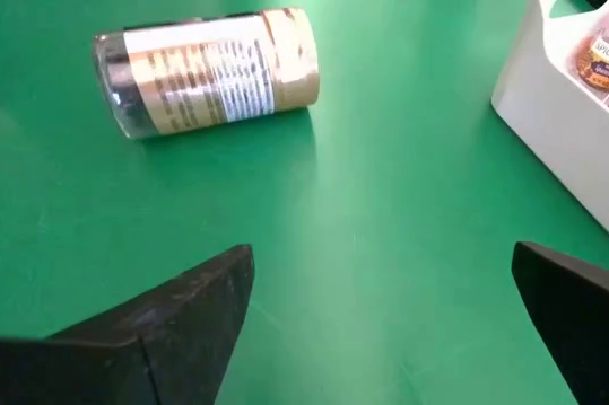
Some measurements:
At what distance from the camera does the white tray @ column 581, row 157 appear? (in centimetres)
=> 20.8 centimeters
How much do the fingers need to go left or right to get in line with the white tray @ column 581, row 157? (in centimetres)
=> 12.4 centimeters right
